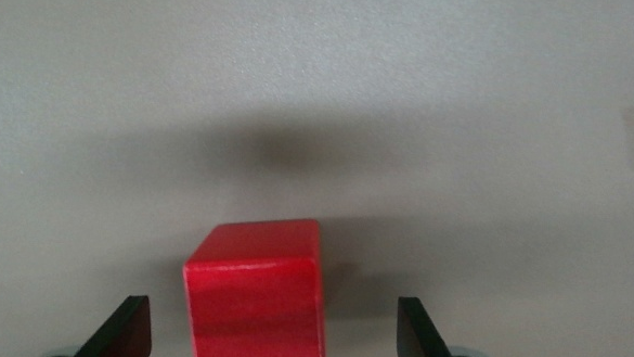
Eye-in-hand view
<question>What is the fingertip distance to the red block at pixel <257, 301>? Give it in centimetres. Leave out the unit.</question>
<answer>1.3</answer>
